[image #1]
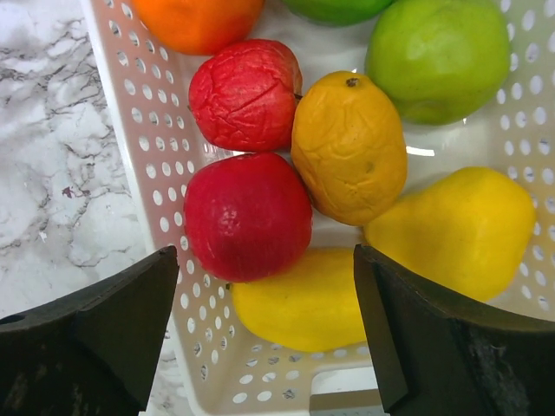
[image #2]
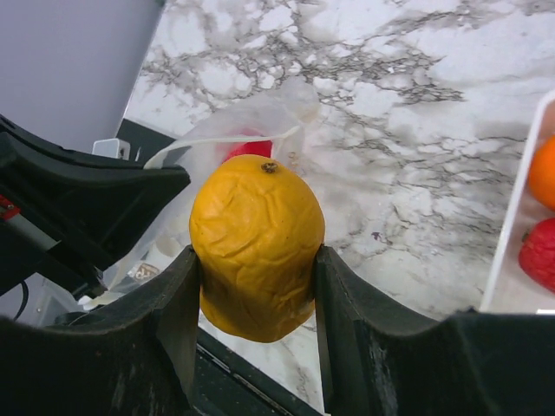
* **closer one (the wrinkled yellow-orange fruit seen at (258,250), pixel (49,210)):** the wrinkled yellow-orange fruit seen at (258,250)
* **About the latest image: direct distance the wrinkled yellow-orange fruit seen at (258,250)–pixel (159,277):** 0.03 m
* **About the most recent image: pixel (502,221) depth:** 0.32 m
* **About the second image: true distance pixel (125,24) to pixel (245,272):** 0.70 m
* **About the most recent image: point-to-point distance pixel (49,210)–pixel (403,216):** 0.32 m
